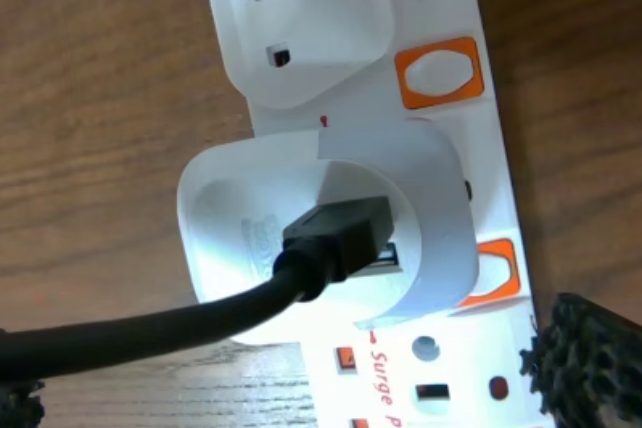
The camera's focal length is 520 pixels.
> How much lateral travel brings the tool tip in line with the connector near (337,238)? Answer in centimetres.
right by 1.2 cm
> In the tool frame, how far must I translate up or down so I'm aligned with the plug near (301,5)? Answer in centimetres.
up by 5.2 cm
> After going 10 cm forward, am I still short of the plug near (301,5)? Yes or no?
no
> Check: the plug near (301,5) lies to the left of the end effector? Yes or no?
no
